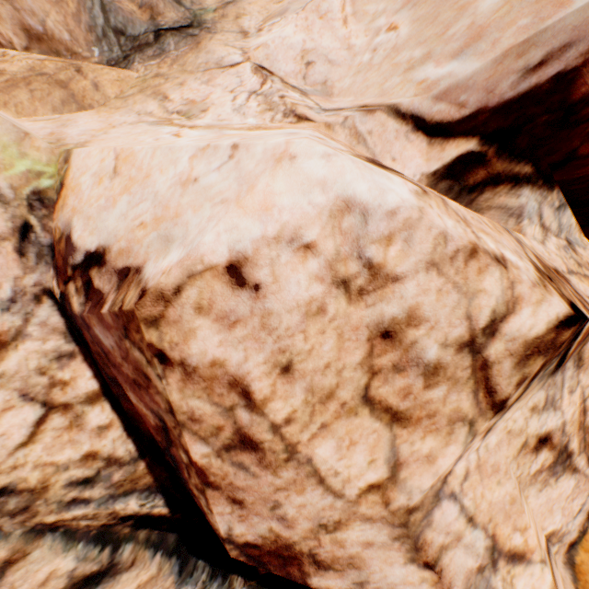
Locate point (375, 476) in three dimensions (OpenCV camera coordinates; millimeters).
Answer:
(1033, 2333, 3779)

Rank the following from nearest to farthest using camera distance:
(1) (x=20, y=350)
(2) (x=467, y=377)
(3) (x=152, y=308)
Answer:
(3) (x=152, y=308) → (2) (x=467, y=377) → (1) (x=20, y=350)

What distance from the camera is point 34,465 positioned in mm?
4863

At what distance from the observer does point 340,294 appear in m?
3.32

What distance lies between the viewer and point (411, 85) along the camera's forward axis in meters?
5.50

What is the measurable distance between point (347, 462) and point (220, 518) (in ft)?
6.92

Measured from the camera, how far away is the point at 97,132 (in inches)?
240

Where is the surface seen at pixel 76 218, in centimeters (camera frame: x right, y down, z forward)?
(-346, -121, 468)

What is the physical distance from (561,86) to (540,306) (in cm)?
341

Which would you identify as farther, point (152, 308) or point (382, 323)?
point (382, 323)

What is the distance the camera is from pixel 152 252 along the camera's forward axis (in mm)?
3797

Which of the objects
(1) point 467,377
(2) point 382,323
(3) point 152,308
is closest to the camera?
(3) point 152,308

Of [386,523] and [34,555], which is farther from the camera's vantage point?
[34,555]

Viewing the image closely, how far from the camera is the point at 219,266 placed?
317 cm

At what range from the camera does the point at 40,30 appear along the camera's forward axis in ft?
27.3

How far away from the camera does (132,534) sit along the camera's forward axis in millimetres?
6176

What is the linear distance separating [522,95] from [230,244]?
512cm

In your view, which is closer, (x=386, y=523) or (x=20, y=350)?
(x=386, y=523)

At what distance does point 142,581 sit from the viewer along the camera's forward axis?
6.32 m

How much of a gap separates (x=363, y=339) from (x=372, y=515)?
254 centimetres

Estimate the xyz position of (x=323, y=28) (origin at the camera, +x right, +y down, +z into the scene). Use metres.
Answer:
(0.71, -6.51, 7.22)

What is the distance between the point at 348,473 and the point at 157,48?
11.3 meters

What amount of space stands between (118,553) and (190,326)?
242 inches
